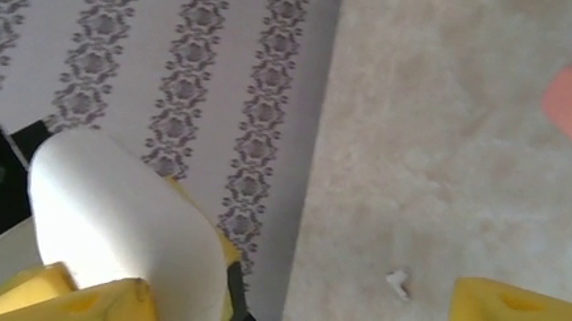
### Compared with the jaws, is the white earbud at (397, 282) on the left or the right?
Right.

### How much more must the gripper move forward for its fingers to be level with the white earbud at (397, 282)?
31.5 centimeters.

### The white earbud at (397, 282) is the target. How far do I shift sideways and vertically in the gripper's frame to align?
Right by 10.1 centimeters, then down by 30.4 centimeters.

